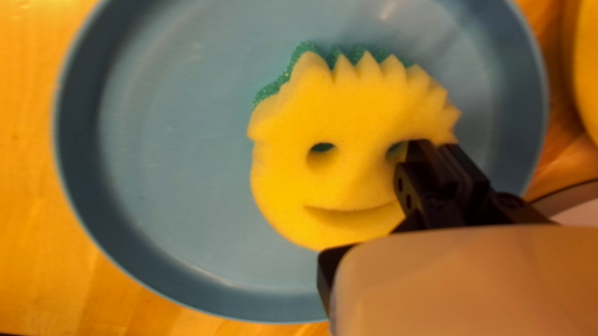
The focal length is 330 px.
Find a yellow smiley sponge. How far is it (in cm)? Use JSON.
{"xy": [345, 106], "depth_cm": 13.3}
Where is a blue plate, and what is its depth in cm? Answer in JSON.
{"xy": [175, 60], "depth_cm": 15.3}
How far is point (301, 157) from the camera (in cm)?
14.3
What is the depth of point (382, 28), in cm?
15.4
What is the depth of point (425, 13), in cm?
15.1
